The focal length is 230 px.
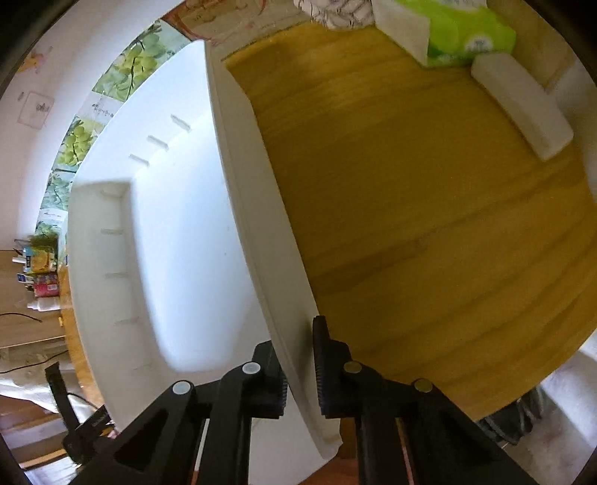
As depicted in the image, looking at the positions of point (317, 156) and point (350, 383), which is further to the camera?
point (317, 156)

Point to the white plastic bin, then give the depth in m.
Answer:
[179,223], 0.205 m

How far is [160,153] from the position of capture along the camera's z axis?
21.5 cm

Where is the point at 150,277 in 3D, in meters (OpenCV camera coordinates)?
(-0.173, 0.017, 0.221)

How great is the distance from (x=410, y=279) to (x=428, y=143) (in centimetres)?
10.8

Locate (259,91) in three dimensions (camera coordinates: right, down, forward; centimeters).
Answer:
(-4.3, -17.2, 18.3)

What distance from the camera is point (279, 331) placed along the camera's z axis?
8.4cm

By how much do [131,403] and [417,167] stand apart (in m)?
0.369

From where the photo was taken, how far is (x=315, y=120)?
16.8 cm

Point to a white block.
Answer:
(522, 104)

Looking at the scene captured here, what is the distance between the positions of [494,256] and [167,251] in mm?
297

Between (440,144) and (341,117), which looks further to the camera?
(341,117)

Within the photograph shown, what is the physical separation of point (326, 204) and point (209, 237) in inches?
4.19

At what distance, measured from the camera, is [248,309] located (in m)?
0.181

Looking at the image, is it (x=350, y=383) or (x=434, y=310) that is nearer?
(x=350, y=383)

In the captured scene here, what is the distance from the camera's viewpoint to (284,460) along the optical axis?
174mm

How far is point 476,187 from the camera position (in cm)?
13.3

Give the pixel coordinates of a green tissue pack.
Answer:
[466,33]

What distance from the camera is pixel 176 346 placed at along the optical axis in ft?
0.695

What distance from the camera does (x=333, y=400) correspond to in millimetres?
65
